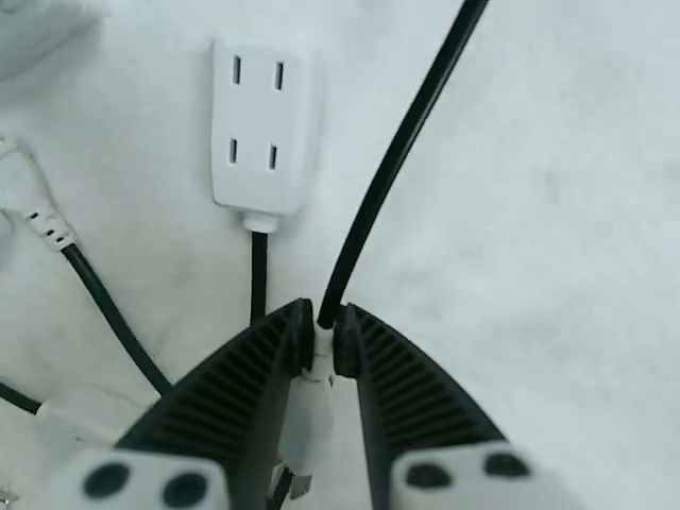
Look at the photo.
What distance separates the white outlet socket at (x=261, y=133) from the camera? 15.0 centimetres
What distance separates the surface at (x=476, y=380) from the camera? 17.0 centimetres
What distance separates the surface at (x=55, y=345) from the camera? 20.1 centimetres
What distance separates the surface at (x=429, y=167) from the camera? 15.5 centimetres
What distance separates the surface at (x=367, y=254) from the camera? 16.7 centimetres
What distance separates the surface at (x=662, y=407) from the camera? 15.7 centimetres
